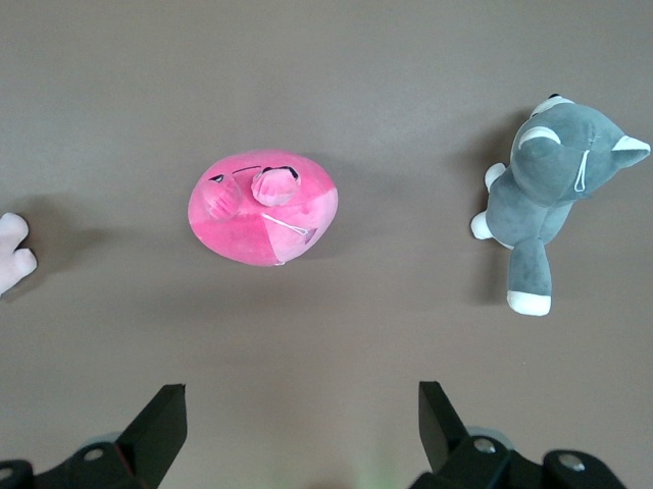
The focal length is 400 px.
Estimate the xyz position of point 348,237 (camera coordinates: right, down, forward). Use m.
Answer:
(0.029, -0.012, 0.598)

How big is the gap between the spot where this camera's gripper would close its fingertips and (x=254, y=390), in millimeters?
529

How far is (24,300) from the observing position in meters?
0.619

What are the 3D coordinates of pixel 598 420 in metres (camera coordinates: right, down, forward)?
(0.453, 0.293, 0.657)

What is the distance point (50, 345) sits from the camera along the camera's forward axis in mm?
635

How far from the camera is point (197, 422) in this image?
660 mm

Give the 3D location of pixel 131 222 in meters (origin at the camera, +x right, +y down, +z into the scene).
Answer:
(-0.299, -0.036, 0.594)

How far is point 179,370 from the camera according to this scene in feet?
2.106

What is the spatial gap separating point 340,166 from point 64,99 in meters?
0.406

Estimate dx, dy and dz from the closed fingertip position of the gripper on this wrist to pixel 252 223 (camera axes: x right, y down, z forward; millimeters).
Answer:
(-76, -85, 285)

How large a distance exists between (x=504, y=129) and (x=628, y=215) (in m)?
0.232

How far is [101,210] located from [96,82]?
0.183m

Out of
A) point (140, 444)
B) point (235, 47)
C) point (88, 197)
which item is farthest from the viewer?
point (88, 197)

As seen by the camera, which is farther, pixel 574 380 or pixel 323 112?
pixel 574 380

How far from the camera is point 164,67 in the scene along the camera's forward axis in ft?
1.804

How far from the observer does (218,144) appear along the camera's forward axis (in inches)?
22.47

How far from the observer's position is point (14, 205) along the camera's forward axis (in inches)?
23.21

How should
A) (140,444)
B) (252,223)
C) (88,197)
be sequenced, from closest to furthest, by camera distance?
1. (140,444)
2. (252,223)
3. (88,197)

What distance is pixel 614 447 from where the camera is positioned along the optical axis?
666mm

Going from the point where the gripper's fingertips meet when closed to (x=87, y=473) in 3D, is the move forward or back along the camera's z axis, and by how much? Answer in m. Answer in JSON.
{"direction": "back", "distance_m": 0.067}

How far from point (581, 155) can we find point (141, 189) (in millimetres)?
576

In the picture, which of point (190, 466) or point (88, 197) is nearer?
point (88, 197)

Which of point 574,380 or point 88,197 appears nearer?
point 88,197

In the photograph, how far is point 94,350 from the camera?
2.087ft

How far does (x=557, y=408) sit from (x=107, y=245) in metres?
0.773

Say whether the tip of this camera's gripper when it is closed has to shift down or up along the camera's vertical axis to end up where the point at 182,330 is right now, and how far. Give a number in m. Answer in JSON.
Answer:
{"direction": "down", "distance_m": 0.075}

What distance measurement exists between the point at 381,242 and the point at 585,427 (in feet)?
1.558
